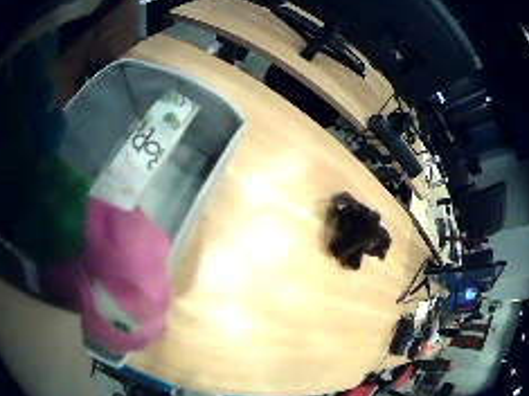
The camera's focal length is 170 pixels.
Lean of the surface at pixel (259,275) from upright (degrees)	90°
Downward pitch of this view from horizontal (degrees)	67°
